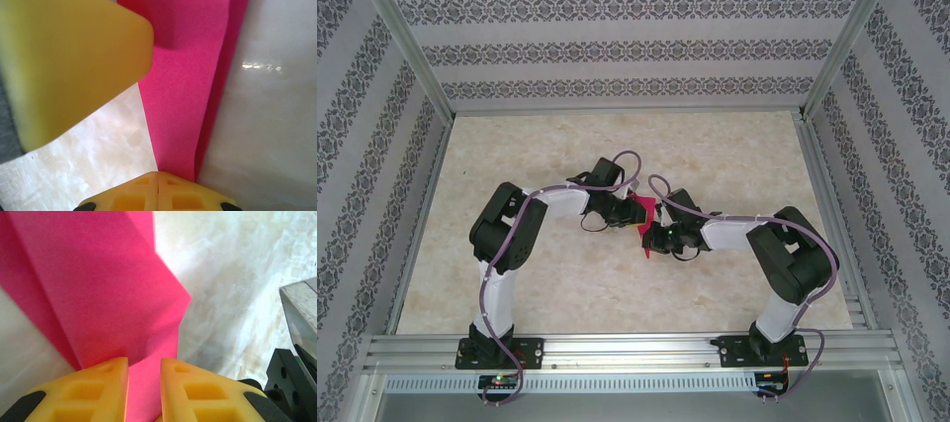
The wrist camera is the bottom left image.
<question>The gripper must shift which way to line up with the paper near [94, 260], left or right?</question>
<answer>left</answer>
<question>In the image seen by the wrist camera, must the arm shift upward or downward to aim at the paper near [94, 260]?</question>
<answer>up</answer>
